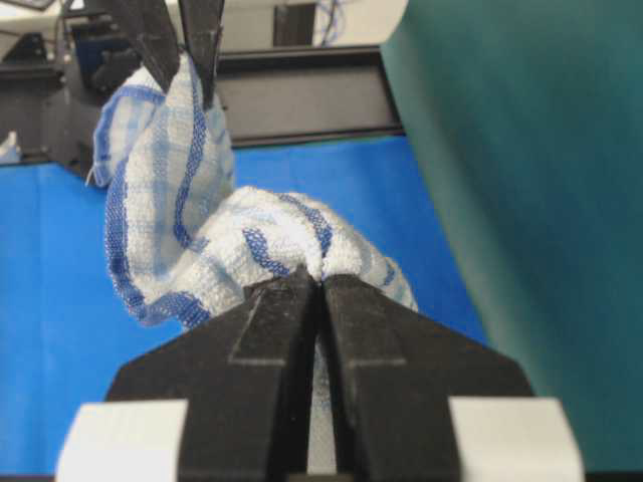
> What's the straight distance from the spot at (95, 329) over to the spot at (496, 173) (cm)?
The distance is about 41.7 cm.
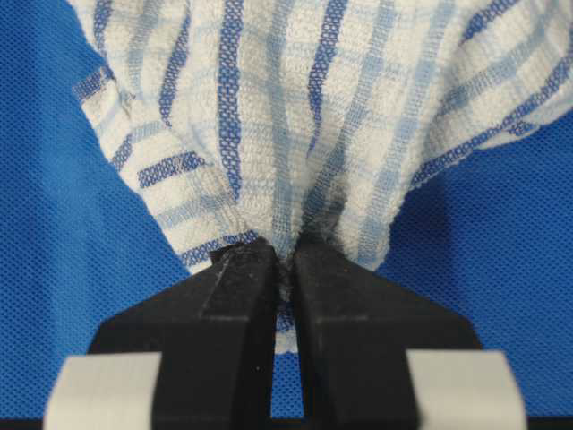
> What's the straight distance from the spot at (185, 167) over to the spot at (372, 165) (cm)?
The distance is about 5.2 cm.
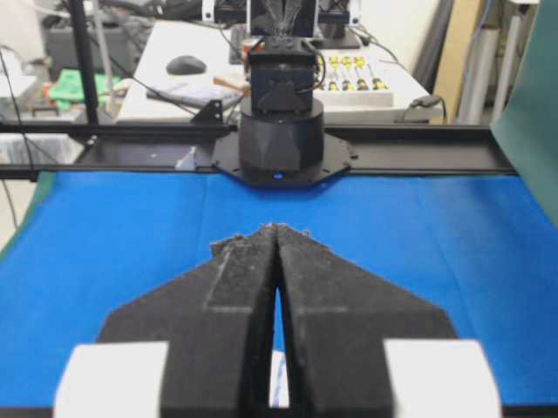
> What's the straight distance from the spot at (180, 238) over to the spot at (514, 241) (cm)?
The distance is about 38.3 cm.
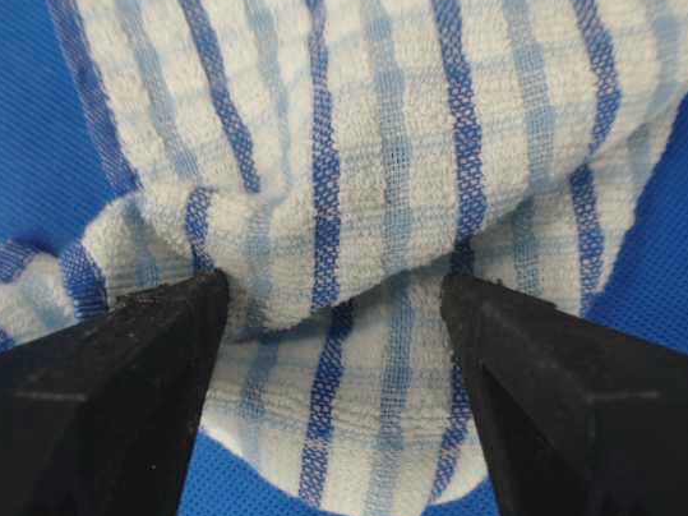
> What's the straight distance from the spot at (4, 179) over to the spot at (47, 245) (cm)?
The distance is about 1.8 cm.
